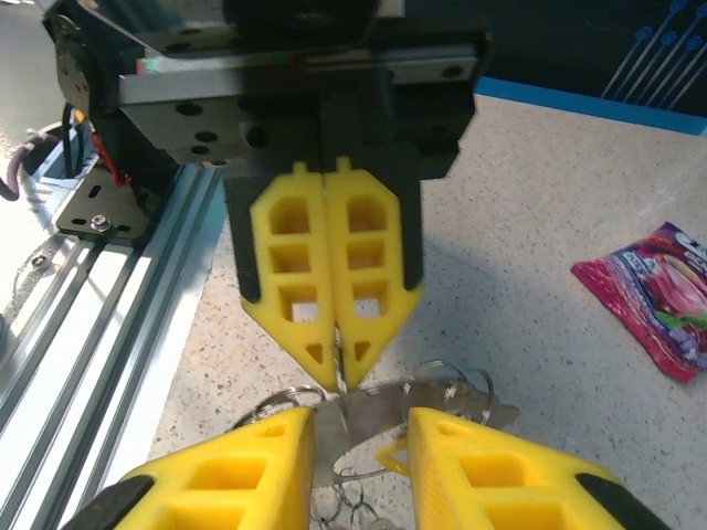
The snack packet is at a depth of 37.6cm.
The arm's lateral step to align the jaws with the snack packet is 25.8cm to the right.
